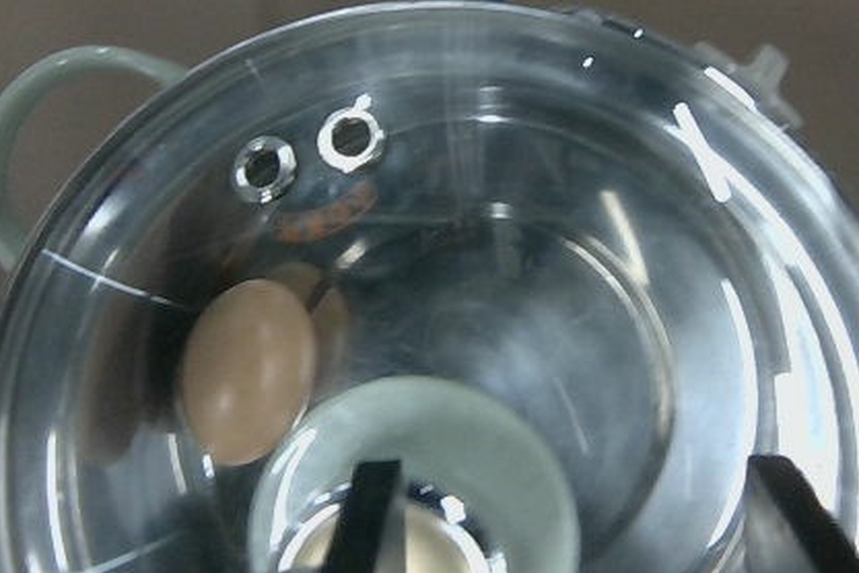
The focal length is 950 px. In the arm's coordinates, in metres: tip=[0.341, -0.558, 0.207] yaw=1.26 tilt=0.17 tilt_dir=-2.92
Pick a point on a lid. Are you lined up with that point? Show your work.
Lid: pixel (534, 209)
Going straight down, the gripper lands at: (582, 366)
Error right in the picture ≈ -0.014 m
Error up in the picture ≈ 0.052 m
Picture right, in the arm's axes = (cos(yaw), sin(yaw)) = (cos(1.26), sin(1.26)) = (0.306, 0.952)
Picture up, in the arm's axes = (-sin(yaw), cos(yaw)) = (-0.952, 0.306)
Move = error right * picture right + error up * picture up = -0.014 * (0.306, 0.952) + 0.052 * (-0.952, 0.306) = (-0.054, 0.003) m
Goal = tip + move = (0.341, -0.558) + (-0.054, 0.003) = (0.287, -0.555) m
Length of the move = sqrt((-0.054)^2 + 0.003^2) = 0.054 m
Lined up (within 0.02 m)? 0.054 >= 0.02, so no
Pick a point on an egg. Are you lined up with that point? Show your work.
Egg: pixel (252, 349)
Going straight down, the gripper lands at: (582, 366)
Error right in the picture ≈ -0.103 m
Error up in the picture ≈ 0.010 m
Picture right, in the arm's axes = (cos(yaw), sin(yaw)) = (cos(1.26), sin(1.26)) = (0.306, 0.952)
Picture up, in the arm's axes = (-sin(yaw), cos(yaw)) = (-0.952, 0.306)
Move = error right * picture right + error up * picture up = -0.103 * (0.306, 0.952) + 0.010 * (-0.952, 0.306) = (-0.041, -0.095) m
Goal = tip + move = (0.341, -0.558) + (-0.041, -0.095) = (0.300, -0.653) m
Length of the move = sqrt((-0.041)^2 + (-0.095)^2) = 0.103 m
Lined up (within 0.02 m)? 0.103 >= 0.02, so no
